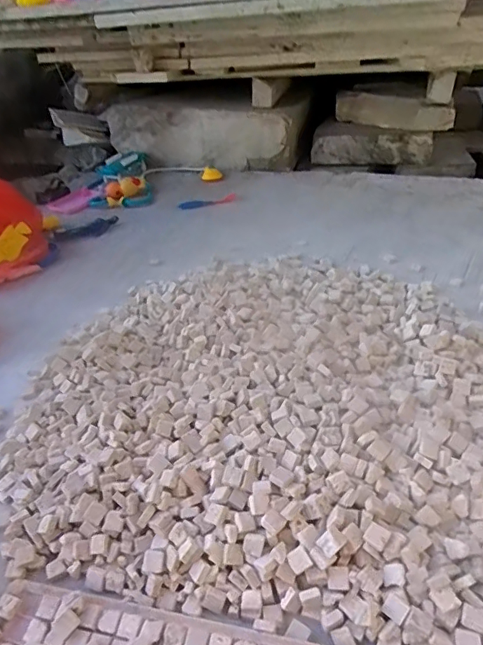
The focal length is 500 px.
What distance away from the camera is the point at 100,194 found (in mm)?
1070

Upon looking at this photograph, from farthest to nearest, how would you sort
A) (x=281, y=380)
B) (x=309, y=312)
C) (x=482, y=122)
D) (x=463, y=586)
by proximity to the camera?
(x=482, y=122)
(x=309, y=312)
(x=281, y=380)
(x=463, y=586)

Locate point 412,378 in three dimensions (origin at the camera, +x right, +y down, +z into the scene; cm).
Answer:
(18.0, 5.9, 52.7)

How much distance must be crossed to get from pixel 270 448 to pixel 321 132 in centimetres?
92.6

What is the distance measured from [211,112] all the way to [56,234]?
44.0cm

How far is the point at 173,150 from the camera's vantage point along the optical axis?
117.5cm

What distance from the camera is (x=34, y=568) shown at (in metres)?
0.431

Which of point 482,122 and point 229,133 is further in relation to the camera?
point 482,122

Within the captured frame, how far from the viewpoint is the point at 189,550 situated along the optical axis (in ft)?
1.318

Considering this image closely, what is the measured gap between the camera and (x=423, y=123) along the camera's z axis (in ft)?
3.572

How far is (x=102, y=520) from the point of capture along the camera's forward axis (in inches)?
17.19

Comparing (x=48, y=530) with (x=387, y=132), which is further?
(x=387, y=132)

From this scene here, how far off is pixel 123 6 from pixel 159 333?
0.570 m

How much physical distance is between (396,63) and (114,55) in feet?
1.860

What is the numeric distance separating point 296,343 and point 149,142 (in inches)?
30.84

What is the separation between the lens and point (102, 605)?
38.6 cm

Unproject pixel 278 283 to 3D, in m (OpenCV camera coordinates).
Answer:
(0.051, -0.054, 0.687)

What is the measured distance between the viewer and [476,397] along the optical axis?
0.494 meters

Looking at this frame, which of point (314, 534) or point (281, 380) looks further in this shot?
point (281, 380)

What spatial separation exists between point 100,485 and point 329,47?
0.914 metres

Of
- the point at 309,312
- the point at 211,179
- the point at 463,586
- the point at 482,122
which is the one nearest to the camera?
the point at 463,586

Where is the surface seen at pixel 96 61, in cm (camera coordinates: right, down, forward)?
(-29.8, -53.8, 103.1)

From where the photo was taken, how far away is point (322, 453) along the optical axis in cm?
44.1
